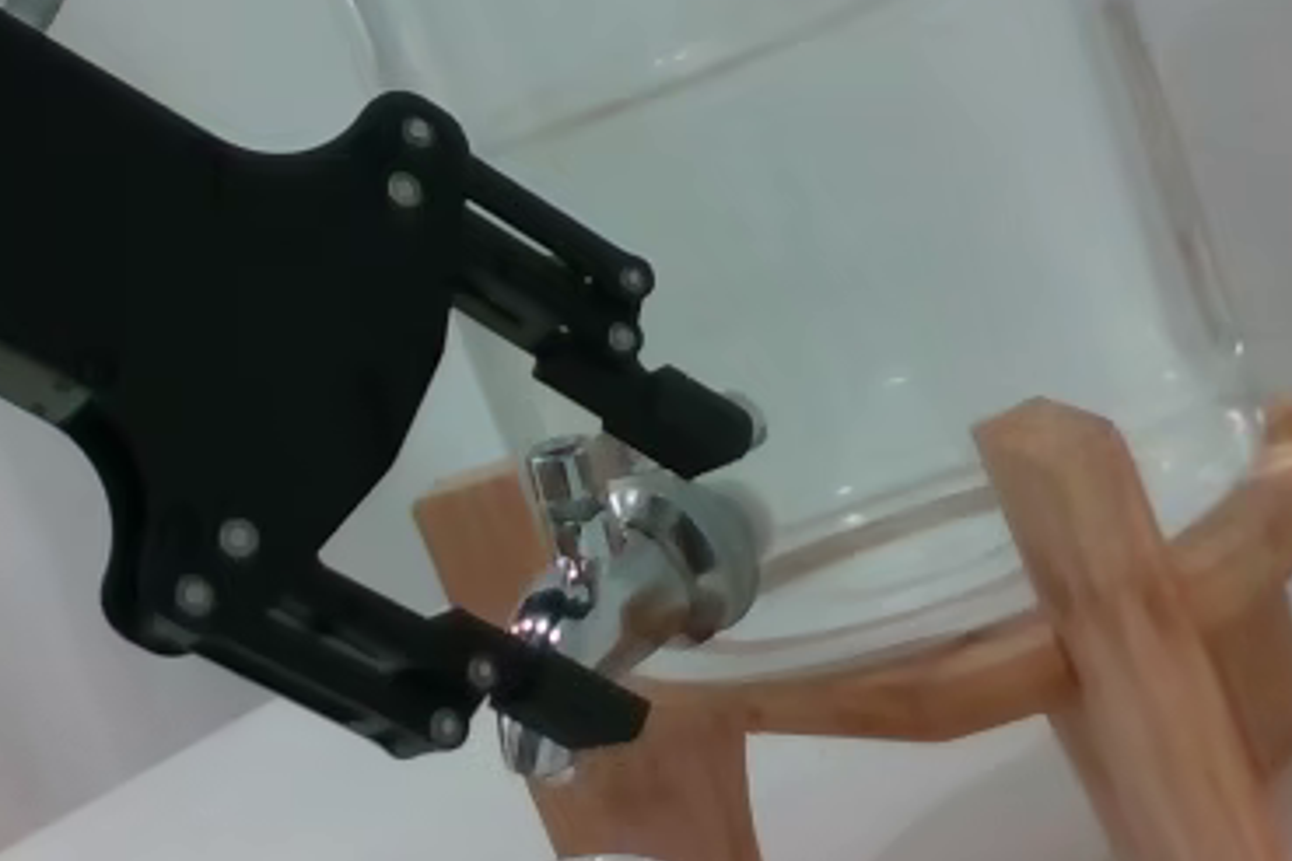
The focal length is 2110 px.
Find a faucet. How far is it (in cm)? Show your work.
Location: (653, 568)
Opposite edges: (546, 529), (741, 615)
Apparent size = √((741 − 546)² + (615 − 529)²) = 213 px
True size ≈ 4.3 cm
Depth = focal length × true size ÷ apparent size = 2110 × 4.3 ÷ 213 = 42.6 cm
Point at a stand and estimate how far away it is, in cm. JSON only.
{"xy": [1157, 652], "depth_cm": 36.9}
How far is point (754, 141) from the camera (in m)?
0.39
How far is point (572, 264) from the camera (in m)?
0.35
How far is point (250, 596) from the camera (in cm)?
29.5
